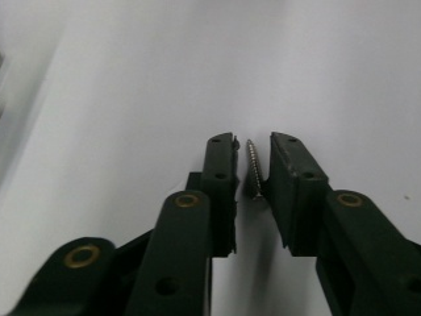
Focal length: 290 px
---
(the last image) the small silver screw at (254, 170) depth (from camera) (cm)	10.8
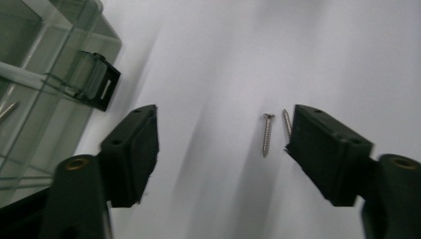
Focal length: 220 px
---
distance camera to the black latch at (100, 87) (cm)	12.3
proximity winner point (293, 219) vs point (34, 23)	point (293, 219)
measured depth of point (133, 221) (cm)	12.1
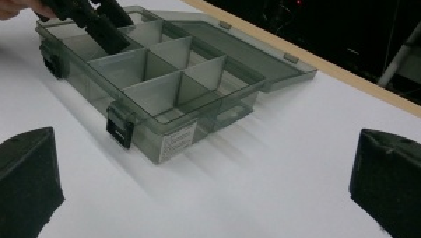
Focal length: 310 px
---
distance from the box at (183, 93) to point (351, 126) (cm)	18.1
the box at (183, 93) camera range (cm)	27.3
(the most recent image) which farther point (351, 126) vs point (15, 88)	point (351, 126)
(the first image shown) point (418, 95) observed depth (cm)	11.5
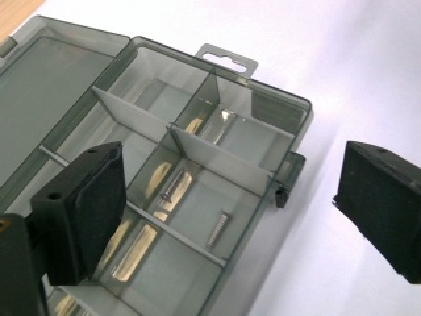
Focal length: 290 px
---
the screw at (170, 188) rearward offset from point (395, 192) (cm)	11.4
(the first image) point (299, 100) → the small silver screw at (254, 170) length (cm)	3.7
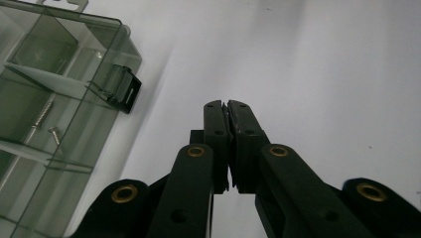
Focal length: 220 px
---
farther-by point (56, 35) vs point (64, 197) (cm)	3.3
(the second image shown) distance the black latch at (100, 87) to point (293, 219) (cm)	13.1
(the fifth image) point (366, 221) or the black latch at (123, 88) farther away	black latch at (123, 88)
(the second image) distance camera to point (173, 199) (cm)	12.3
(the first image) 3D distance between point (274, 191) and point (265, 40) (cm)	7.3
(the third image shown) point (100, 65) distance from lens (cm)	25.5
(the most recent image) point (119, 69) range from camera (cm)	14.2
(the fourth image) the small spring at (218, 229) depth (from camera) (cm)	17.6
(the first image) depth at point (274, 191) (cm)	9.1
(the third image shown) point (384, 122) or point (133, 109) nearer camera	point (133, 109)
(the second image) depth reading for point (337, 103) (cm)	13.1
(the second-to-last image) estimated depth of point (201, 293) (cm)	16.2
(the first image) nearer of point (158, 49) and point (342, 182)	point (342, 182)
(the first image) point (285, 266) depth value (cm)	10.4
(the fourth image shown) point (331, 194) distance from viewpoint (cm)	17.7
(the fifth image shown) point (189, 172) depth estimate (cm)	6.4
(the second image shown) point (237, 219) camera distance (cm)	11.8
